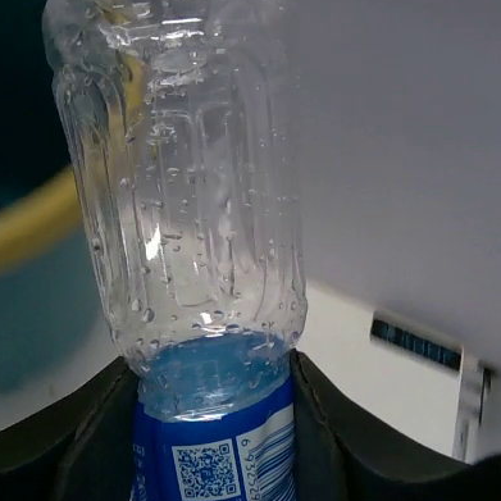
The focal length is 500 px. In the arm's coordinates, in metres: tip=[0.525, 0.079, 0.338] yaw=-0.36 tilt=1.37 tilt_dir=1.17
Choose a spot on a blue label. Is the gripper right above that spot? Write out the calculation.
Blue label: at (214, 486)
Going straight down, the gripper lands at: (150, 496)
Error right in the picture ≈ -0.005 m (measured in the arm's xy plane; from this camera angle, the point appears right of the landing spot)
Error up in the picture ≈ -0.038 m
Picture right, in the arm's axes = (cos(yaw), sin(yaw)) = (cos(-0.36), sin(-0.36)) = (0.936, -0.352)
Picture up, in the arm's axes = (-sin(yaw), cos(yaw)) = (0.352, 0.936)
Move = error right × picture right + error up × picture up = -0.005 × (0.936, -0.352) + (-0.038) × (0.352, 0.936) = (-0.018, -0.034) m
Target = tip + move = (0.525, 0.079) + (-0.018, -0.034) = (0.507, 0.045) m
Distance to move = √((-0.018)² + (-0.034)²) = 0.038 m
Lined up (within 0.02 m)? 0.038 ≥ 0.02, so no
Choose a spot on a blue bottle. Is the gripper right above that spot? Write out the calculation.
Blue bottle: at (210, 454)
Going straight down, the gripper lands at: (150, 496)
Error right in the picture ≈ -0.006 m (measured in the arm's xy plane; from this camera angle, the point appears right of the landing spot)
Error up in the picture ≈ -0.032 m (measured in the arm's xy plane; from this camera angle, the point appears above the landing spot)
Picture right, in the arm's axes = (cos(yaw), sin(yaw)) = (cos(-0.36), sin(-0.36)) = (0.936, -0.352)
Picture up, in the arm's axes = (-sin(yaw), cos(yaw)) = (0.352, 0.936)
Move = error right × picture right + error up × picture up = -0.006 × (0.936, -0.352) + (-0.032) × (0.352, 0.936) = (-0.017, -0.028) m
Target = tip + move = (0.525, 0.079) + (-0.017, -0.028) = (0.508, 0.051) m
Distance to move = √((-0.017)² + (-0.028)²) = 0.033 m
Lined up (within 0.02 m)? 0.033 ≥ 0.02, so no
